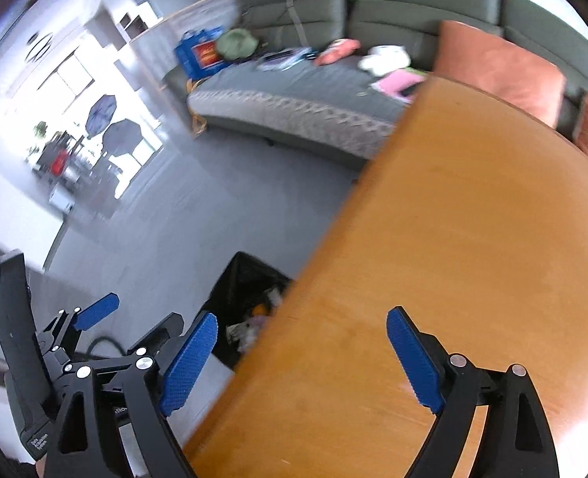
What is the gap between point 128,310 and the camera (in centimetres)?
113.6

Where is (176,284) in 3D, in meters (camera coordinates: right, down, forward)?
(-0.607, 0.228, 1.114)

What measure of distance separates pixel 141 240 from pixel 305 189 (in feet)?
3.606

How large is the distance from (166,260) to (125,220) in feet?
2.418

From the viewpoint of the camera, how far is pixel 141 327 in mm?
1059

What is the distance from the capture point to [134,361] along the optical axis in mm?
67

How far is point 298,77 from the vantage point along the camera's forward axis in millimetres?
897

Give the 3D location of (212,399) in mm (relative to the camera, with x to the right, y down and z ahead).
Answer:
(-354, 671, 810)

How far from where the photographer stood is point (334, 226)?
239 mm

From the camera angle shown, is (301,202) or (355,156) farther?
(301,202)

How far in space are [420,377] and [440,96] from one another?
1.363 feet

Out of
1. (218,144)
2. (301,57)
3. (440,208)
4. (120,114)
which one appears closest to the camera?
(440,208)

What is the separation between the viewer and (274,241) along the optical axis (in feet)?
3.501

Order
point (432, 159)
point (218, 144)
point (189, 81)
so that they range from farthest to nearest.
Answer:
point (218, 144), point (189, 81), point (432, 159)

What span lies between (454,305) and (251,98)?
41.94 inches

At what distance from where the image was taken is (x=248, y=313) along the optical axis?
900 mm

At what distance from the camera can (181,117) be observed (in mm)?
1438

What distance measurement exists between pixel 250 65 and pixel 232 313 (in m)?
1.312

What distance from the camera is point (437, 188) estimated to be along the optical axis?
0.226 metres

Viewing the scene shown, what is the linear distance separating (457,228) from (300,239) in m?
0.848

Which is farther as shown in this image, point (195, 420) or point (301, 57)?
point (301, 57)

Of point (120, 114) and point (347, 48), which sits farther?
point (120, 114)

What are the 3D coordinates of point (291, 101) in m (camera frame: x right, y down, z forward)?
(-0.014, -0.530, 0.819)
